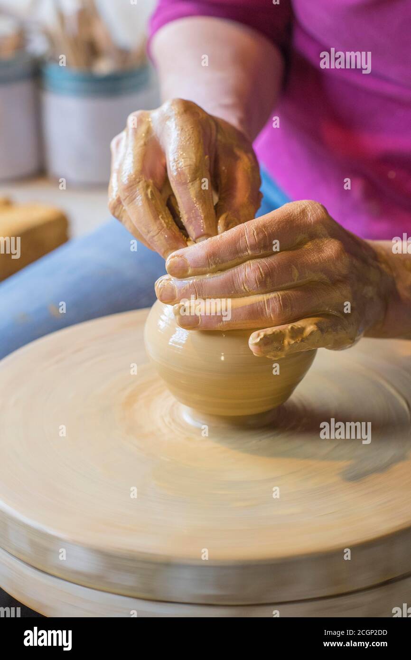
Before the grasp: does the white ceramic jar located at (89, 117) fit within a 0.2 m grip aperture?
A) No
B) Yes
B
What's the physical length of the white ceramic jar located at (89, 117)?
A) 0.87 m
B) 0.11 m
C) 0.43 m
D) 0.22 m
D
How far does the white ceramic jar located at (89, 117) lie from the point of view of this shot?
A) 2.93 m
B) 1.78 m
C) 4.82 m
D) 7.94 m
B
